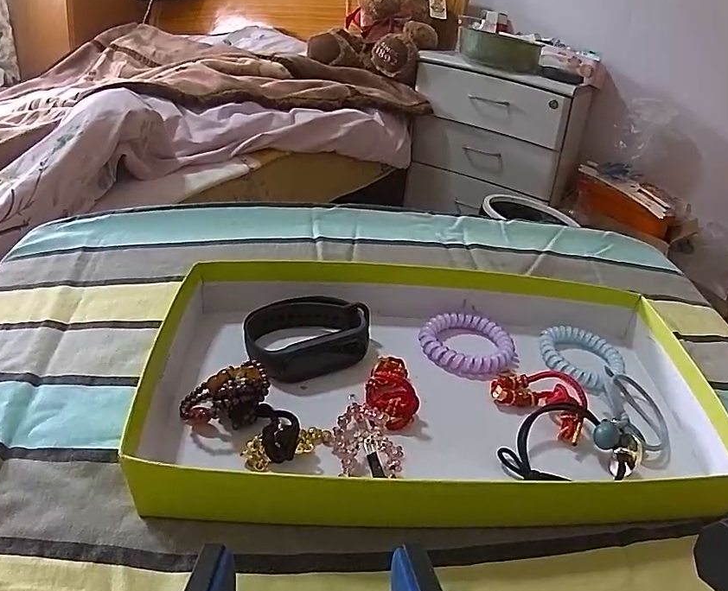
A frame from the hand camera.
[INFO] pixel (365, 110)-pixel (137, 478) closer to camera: pixel (137, 478)
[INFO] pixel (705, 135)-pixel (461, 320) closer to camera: pixel (461, 320)
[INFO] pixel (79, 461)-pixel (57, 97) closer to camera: pixel (79, 461)
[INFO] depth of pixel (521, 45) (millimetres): 1158
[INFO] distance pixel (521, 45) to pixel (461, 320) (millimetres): 1116
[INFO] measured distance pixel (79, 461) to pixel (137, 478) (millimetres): 51
